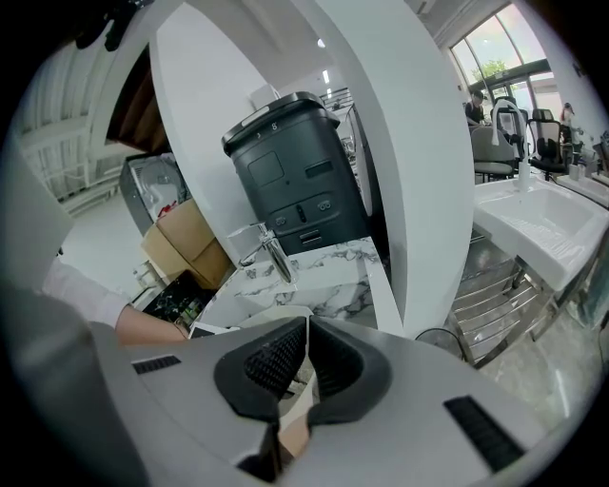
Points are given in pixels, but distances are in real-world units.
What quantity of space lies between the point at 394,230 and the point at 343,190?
29.5 centimetres

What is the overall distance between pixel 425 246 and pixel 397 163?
9.19 inches

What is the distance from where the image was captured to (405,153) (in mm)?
237

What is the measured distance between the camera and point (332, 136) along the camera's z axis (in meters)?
0.549

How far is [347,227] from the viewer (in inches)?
26.95

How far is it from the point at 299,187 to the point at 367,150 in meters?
0.530

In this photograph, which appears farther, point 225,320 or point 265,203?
point 265,203

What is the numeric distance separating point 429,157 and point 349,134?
0.951 metres

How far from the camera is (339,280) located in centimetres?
31.6

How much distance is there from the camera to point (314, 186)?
616mm

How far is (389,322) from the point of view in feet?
0.495

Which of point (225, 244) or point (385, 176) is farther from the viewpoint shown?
point (225, 244)

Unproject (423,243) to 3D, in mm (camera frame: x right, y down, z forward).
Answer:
(311, -3, 320)

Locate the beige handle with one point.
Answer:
(293, 423)

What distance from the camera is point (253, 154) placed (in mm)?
586

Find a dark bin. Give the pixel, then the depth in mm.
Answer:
(296,171), 594 mm

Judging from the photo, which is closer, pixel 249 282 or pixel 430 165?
pixel 430 165

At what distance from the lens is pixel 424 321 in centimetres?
46.7

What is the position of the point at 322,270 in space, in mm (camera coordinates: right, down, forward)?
(41, 69, 370)
